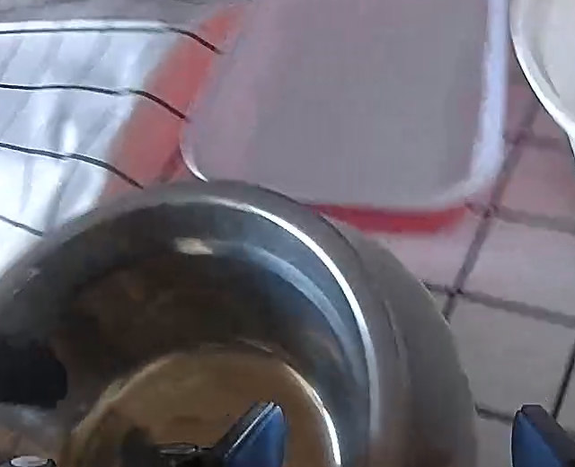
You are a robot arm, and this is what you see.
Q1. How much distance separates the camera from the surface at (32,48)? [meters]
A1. I'd say 0.385 m.

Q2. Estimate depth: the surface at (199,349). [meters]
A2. The camera is 0.175 m from the surface at (199,349).

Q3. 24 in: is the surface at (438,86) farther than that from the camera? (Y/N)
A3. N

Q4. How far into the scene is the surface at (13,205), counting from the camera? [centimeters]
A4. I'd say 32.5 cm.

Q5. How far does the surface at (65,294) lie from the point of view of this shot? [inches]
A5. It's about 6.9 in away.

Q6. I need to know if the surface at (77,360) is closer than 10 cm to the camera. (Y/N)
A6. N

